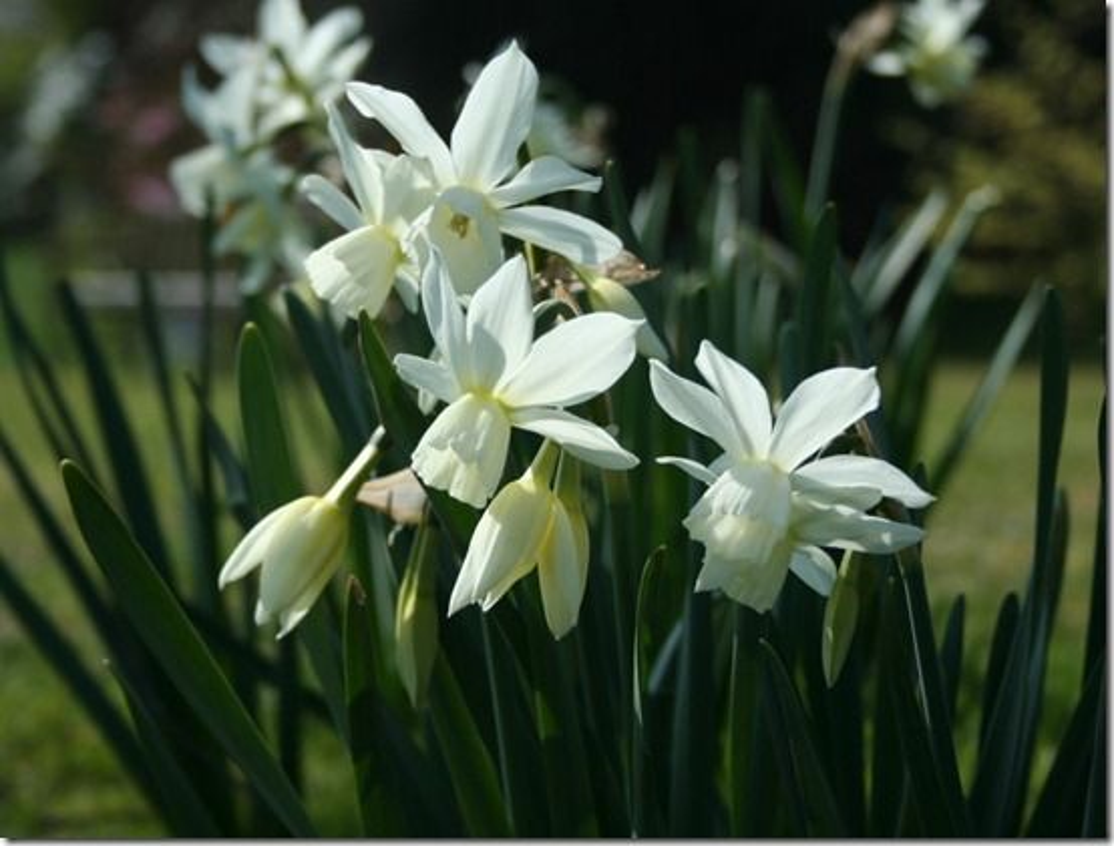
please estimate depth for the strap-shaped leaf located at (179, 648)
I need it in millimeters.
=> 573 mm
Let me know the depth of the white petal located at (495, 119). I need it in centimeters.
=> 55 cm
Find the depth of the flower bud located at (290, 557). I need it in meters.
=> 0.55 m
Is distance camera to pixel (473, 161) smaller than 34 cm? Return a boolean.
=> false
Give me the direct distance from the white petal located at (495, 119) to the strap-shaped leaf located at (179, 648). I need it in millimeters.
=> 134 mm
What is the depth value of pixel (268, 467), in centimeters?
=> 62 cm
